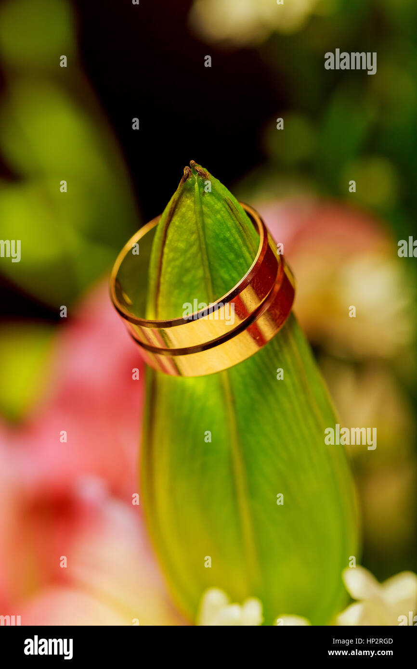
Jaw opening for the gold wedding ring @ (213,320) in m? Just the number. 0.020
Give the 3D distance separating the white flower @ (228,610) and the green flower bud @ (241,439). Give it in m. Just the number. 0.022
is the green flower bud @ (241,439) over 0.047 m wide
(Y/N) N
